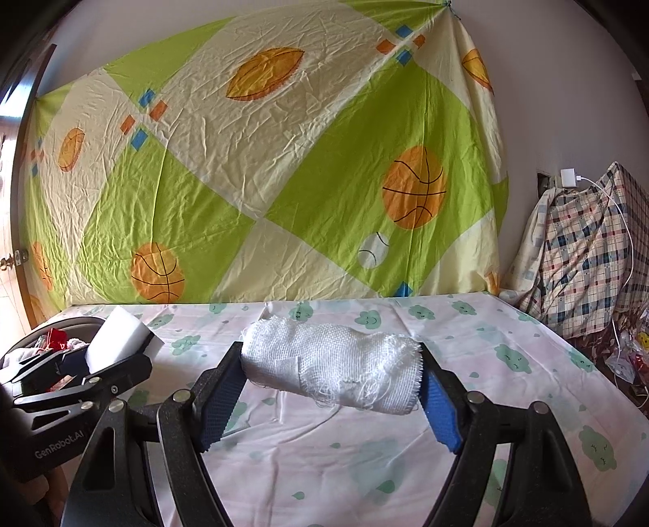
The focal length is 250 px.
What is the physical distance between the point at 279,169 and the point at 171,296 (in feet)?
1.16

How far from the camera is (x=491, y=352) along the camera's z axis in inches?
10.79

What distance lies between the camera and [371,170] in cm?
42.3

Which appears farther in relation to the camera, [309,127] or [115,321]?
[309,127]

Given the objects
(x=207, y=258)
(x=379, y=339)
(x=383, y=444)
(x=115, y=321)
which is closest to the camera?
(x=379, y=339)

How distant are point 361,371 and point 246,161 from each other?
415mm

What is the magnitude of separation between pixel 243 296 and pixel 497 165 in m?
0.60

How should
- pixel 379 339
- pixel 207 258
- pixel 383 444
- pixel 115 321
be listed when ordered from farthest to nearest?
pixel 207 258 → pixel 383 444 → pixel 115 321 → pixel 379 339

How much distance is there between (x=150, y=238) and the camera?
41.1cm

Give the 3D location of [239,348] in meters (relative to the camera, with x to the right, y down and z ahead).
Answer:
(-0.040, 0.032, 0.107)

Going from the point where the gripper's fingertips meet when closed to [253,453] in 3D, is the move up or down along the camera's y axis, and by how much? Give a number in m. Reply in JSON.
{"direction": "down", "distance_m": 0.110}

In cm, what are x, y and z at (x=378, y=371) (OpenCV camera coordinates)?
(2.0, 3.6, 9.1)

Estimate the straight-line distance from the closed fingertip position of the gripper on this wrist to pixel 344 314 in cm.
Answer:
30.2

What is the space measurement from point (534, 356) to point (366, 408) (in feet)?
1.03

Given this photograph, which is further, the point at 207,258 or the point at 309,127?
the point at 207,258

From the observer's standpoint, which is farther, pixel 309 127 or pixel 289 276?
pixel 289 276

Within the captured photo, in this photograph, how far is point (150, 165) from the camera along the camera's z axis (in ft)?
1.20

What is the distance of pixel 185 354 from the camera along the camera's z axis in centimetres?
30.8

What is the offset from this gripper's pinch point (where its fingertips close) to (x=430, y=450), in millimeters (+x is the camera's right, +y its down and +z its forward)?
(83, 105, 27)

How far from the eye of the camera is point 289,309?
455mm

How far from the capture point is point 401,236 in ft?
1.50

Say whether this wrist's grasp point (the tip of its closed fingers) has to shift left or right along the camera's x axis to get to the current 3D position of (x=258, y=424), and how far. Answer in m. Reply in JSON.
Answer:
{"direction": "left", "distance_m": 0.065}

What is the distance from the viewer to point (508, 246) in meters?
0.46

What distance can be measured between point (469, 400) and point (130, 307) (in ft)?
2.15

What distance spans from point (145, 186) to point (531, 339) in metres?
0.74

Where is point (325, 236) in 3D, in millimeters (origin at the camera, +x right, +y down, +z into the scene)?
(-2, -79, 464)

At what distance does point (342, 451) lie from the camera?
17.0 cm
